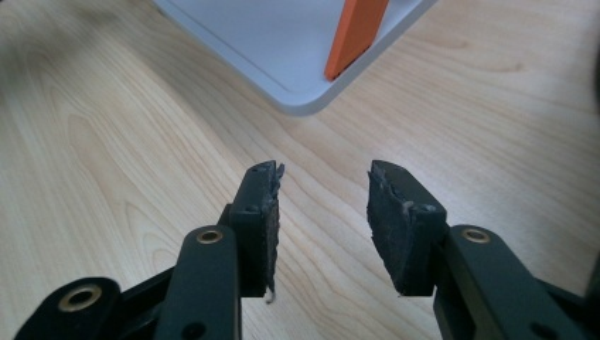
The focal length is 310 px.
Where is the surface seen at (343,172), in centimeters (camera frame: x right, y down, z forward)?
(2.5, 0.1, 17.6)

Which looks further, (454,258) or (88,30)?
(88,30)

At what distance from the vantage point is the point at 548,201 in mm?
141

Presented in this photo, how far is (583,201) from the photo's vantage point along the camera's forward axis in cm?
13.7

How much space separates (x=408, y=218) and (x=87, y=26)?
1.328ft

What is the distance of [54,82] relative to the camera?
30.6cm

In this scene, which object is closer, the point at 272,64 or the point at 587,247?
the point at 587,247

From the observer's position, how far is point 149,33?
0.963ft

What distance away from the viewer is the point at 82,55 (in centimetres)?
31.1

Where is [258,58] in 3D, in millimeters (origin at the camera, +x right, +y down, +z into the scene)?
(-30, -80, 222)

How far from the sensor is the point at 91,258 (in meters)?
0.203

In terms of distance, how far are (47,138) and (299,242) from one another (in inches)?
10.11

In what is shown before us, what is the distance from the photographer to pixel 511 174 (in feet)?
0.493

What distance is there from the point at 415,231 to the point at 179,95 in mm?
223

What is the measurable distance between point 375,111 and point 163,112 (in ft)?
0.534

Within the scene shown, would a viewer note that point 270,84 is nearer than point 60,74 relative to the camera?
Yes

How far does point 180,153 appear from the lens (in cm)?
21.8
